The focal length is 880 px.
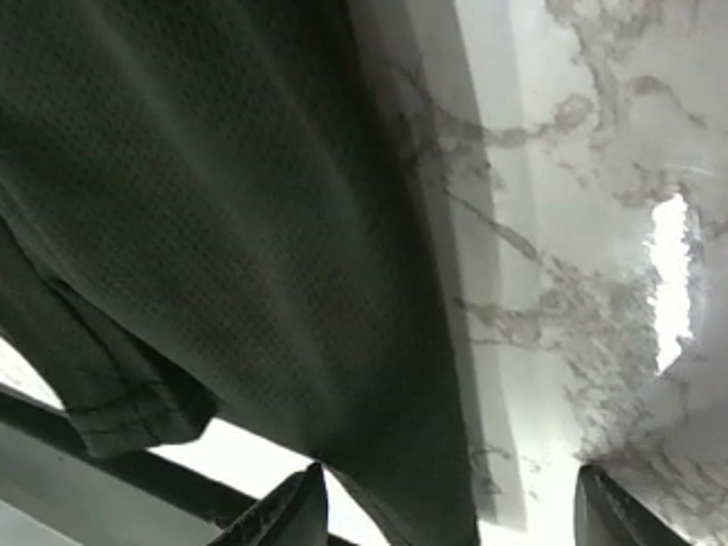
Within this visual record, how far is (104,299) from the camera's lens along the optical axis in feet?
0.48

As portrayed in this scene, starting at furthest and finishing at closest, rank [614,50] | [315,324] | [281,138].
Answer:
[315,324] > [281,138] > [614,50]

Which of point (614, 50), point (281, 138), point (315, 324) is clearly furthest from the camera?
point (315, 324)

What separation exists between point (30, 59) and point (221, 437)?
12.8cm

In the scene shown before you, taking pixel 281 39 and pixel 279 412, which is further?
pixel 279 412

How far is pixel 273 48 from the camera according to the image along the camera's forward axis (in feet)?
0.32

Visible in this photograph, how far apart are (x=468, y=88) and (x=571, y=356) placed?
4.3 centimetres

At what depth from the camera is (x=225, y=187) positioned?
118 millimetres

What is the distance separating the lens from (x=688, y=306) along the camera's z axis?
0.335 feet

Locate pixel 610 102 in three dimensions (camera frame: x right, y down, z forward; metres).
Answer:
(0.025, -0.017, 0.089)

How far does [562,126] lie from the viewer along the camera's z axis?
0.10m

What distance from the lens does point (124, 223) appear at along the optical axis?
13.5cm

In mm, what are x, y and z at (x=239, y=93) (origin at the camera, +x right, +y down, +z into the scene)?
(-14, -20, 105)

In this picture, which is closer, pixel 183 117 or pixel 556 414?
pixel 183 117

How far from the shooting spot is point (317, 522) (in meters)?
0.14

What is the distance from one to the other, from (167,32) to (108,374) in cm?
9.2

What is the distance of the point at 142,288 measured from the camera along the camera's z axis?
14.0 cm

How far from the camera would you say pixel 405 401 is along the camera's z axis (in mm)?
134

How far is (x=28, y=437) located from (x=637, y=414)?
287 mm

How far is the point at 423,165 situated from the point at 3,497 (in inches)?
16.70

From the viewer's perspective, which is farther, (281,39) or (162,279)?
(162,279)

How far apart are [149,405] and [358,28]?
10.6 centimetres

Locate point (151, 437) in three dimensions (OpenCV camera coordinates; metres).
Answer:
(-0.045, 0.035, 0.189)
